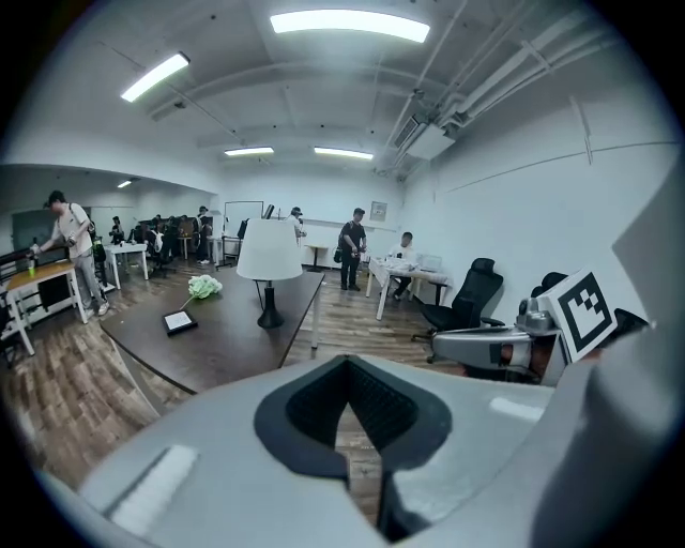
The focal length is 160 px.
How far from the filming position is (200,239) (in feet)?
11.691

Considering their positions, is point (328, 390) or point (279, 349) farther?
point (279, 349)

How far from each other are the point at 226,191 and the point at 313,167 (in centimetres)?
268.1

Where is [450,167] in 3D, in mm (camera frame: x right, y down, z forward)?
(1738, -1804, 2080)

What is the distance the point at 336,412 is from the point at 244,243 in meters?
0.483

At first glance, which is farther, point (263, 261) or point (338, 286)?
point (338, 286)

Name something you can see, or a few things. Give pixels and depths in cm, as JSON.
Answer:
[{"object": "lamp", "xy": [268, 253], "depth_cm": 42.2}]

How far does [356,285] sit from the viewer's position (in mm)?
3563

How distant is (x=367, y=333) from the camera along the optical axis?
1.834 m

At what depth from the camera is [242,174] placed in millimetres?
3754

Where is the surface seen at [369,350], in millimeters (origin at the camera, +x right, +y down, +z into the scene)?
(255, 751, 1541)

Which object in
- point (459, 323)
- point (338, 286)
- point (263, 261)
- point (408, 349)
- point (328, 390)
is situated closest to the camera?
point (328, 390)

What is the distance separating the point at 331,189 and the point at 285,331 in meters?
4.295

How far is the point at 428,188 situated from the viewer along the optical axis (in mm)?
2813

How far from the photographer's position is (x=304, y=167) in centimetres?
382.1

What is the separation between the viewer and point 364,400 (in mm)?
85

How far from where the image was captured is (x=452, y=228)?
2127 mm

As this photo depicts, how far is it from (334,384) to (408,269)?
2110mm
